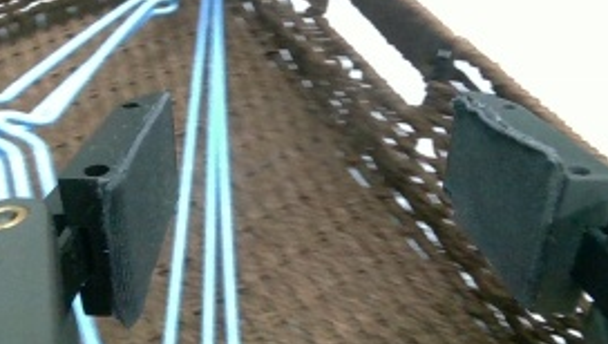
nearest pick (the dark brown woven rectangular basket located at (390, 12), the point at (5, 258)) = The point at (5, 258).
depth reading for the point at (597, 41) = 0.396 m.
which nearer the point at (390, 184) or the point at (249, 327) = The point at (249, 327).
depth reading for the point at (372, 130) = 0.265 m.
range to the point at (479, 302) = 0.253 m.
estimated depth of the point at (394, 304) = 0.252 m.
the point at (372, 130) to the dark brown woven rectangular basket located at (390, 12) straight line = 0.064 m.
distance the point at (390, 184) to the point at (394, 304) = 0.067 m.
